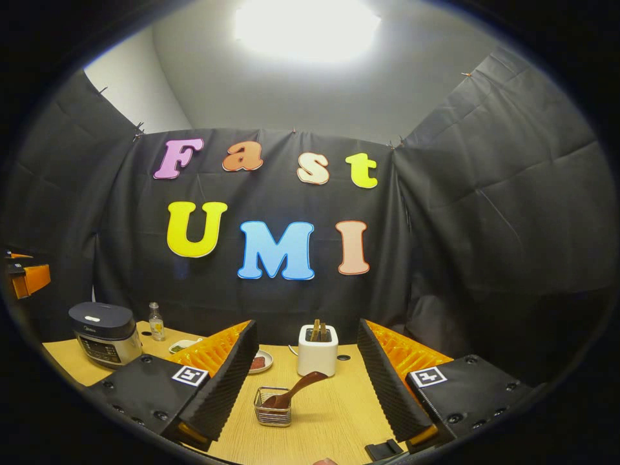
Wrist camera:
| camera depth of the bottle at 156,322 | 23.1in. |
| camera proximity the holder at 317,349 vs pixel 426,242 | The holder at 317,349. |
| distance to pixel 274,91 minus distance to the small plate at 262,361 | 57.1in. |
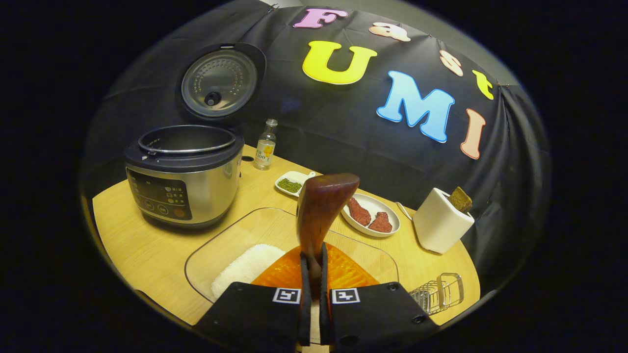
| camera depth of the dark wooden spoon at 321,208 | 3.4in. |
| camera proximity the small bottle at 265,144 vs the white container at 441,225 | The white container. |
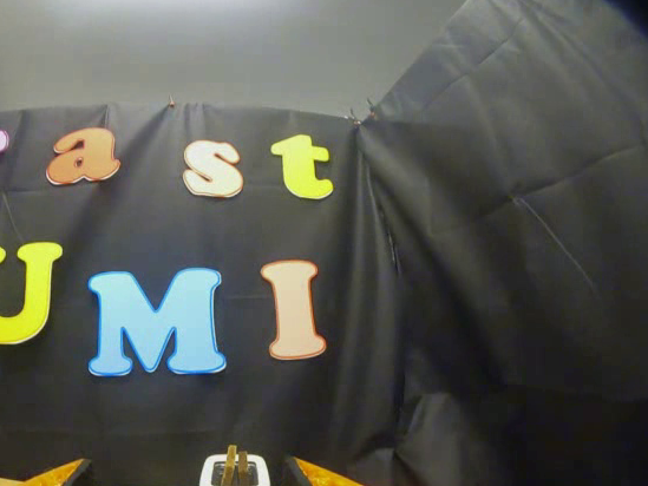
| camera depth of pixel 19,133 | 34.9in. |
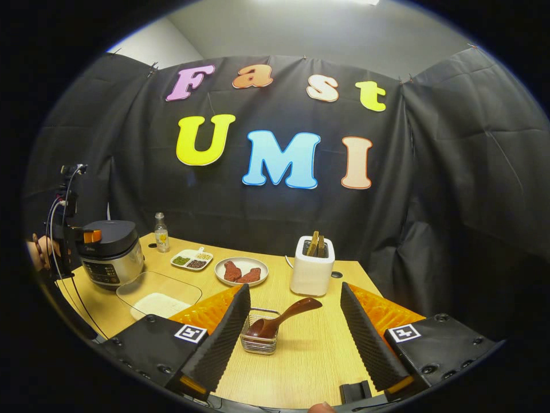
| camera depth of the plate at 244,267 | 26.9in. |
